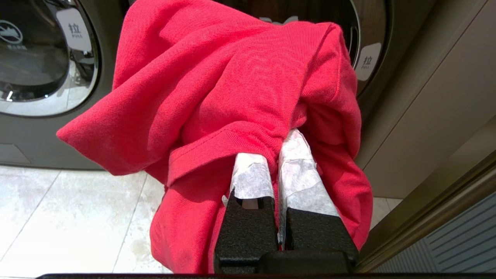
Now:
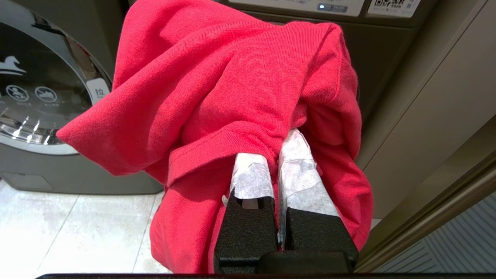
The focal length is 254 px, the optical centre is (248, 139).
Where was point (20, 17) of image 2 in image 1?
out of view
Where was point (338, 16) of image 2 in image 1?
out of view
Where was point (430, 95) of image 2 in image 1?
[484, 26]
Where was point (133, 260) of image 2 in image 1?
[120, 242]
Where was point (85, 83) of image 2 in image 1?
[55, 14]
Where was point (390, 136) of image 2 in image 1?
[424, 88]
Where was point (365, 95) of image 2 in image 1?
[399, 31]
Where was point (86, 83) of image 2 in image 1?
[56, 15]
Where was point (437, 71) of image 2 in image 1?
out of view
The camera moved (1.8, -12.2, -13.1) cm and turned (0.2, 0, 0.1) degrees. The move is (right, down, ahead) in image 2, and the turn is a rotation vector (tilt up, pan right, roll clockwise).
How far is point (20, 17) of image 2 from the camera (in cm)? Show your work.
Same point in image 1: out of view, so can't triangulate
Estimated depth: about 56.9 cm
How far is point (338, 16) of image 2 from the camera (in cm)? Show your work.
Same point in image 1: out of view, so can't triangulate
Estimated depth: about 53.4 cm
